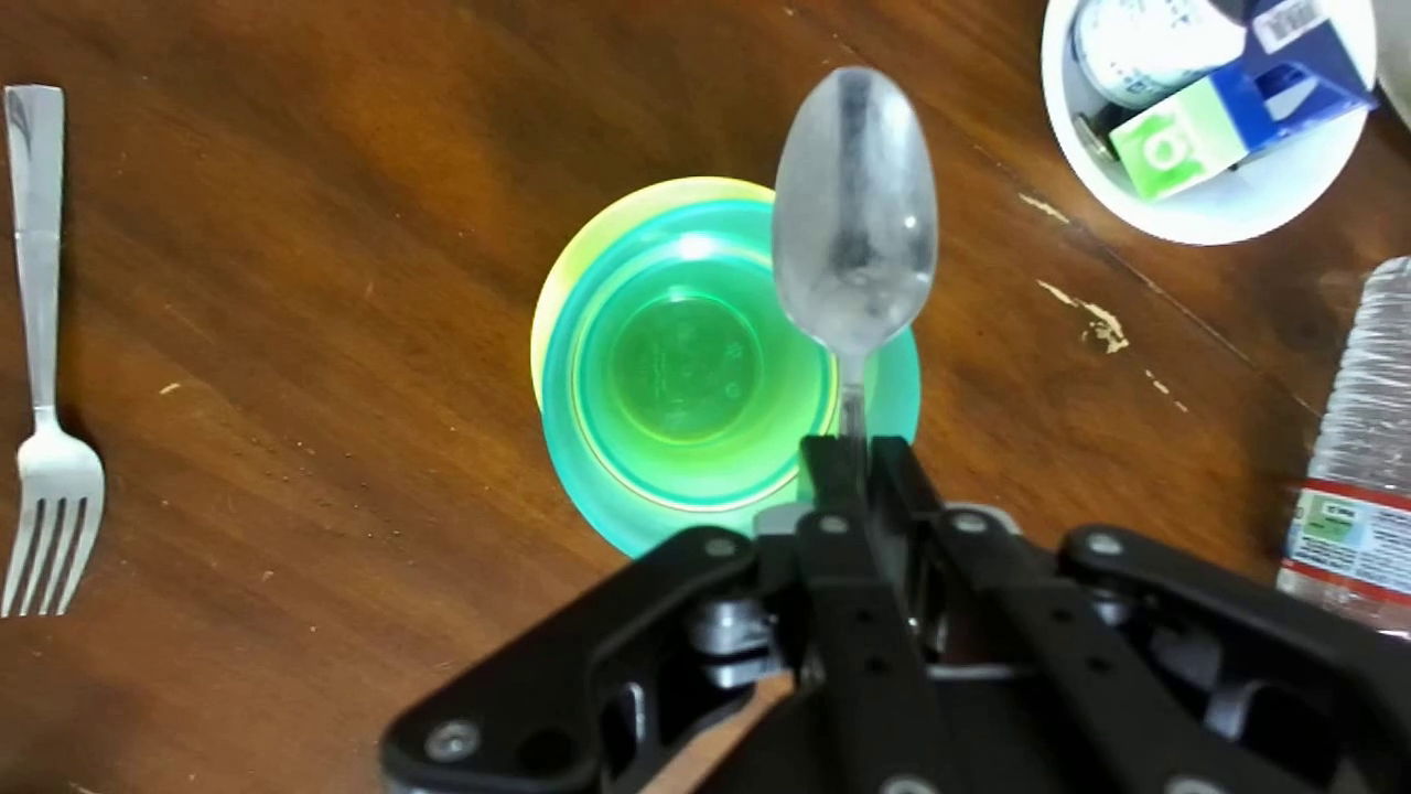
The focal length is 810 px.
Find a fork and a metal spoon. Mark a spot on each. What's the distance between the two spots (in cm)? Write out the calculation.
Fork: at (41, 376), depth ≈ 29.0 cm
Metal spoon: at (854, 221), depth ≈ 17.1 cm
Offset across the image ≈ 27.2 cm
Depth offset = 29.0 - 17.1 = 11.9 cm
Straight-line distance = √(offset across the image² + depth offset²) = √(27.2² + 11.9²) = 29.7 cm
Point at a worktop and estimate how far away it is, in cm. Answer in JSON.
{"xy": [276, 496], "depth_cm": 30.7}
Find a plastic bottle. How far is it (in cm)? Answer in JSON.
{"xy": [1361, 441], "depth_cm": 31.9}
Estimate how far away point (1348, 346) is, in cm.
34.5
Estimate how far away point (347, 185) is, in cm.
30.2
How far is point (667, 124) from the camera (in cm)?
31.4
